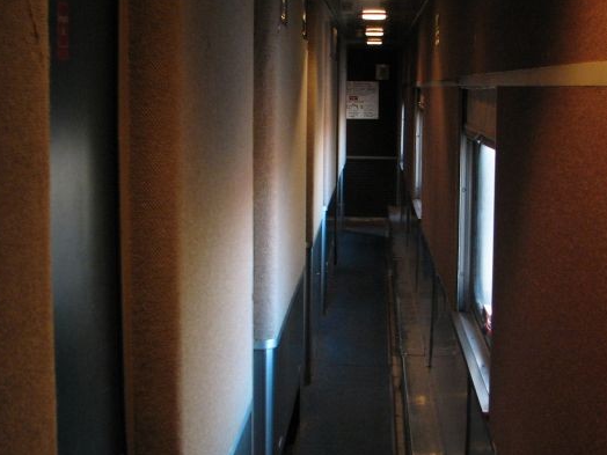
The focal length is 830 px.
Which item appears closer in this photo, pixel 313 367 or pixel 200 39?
pixel 200 39

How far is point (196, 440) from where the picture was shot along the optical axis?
186 cm

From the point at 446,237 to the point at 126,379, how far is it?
2902 millimetres

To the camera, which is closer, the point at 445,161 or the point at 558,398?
the point at 558,398

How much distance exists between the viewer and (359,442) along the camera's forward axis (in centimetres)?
470

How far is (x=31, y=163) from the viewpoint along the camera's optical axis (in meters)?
0.95

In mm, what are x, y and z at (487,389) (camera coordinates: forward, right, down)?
(2832, 624, 551)

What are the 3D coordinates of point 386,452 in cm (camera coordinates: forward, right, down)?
(457, 45, 122)

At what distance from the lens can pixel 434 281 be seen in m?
4.82

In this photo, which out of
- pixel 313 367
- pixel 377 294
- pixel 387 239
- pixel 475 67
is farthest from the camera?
pixel 387 239

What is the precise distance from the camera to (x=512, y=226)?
2.24 m

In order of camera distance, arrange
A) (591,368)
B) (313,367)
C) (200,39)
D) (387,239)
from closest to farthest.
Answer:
(591,368), (200,39), (313,367), (387,239)

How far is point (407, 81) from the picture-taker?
31.0 ft

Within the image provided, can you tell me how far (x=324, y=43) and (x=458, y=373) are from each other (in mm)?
3593

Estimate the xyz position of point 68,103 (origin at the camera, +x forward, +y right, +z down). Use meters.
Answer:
(1.33, -0.37, -0.20)

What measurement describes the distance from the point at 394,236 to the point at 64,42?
796 cm

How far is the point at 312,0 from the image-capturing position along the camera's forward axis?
199 inches

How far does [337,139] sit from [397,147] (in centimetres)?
250

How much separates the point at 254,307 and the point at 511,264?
52.5 inches

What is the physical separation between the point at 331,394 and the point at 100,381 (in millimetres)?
4017

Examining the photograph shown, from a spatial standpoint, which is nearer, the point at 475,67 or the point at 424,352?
the point at 475,67

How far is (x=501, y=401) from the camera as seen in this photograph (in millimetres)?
2375

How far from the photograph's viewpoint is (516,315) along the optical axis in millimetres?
2169
